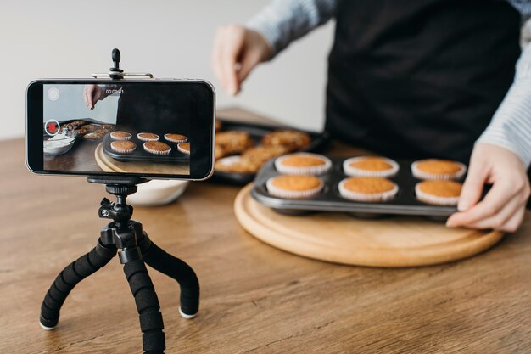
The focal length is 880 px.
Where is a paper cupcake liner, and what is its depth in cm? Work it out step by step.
Location: (303, 169)
Opposite edges: (275, 165), (331, 165)
Size in pixels = 331 − 275 = 56 px
Real size ≈ 7.1 cm
Distance from the camera = focal length × real size / size in pixels = 880 × 7.1 / 56 = 111.6 cm
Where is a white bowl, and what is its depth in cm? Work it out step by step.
Location: (158, 193)
Opposite edges: (127, 199), (187, 184)
Size in pixels = √((187 − 127)² + (199 − 184)²) = 62 px
Real size ≈ 7.4 cm
Distance from the camera = focal length × real size / size in pixels = 880 × 7.4 / 62 = 105.0 cm
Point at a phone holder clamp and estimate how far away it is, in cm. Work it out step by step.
Location: (120, 71)
Opposite edges: (91, 74), (152, 75)
Size in pixels = √((152 − 91)² + (75 − 74)²) = 61 px
Real size ≈ 5.0 cm
Distance from the camera = focal length × real size / size in pixels = 880 × 5.0 / 61 = 72.1 cm
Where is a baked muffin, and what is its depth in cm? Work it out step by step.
Location: (367, 188)
Opposite edges: (338, 188), (397, 190)
Size in pixels = √((397 − 338)² + (190 − 188)²) = 59 px
Real size ≈ 6.8 cm
Distance from the camera = focal length × real size / size in pixels = 880 × 6.8 / 59 = 101.4 cm
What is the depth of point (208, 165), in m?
0.724
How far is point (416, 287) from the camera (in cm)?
88.2
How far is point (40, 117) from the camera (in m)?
0.723
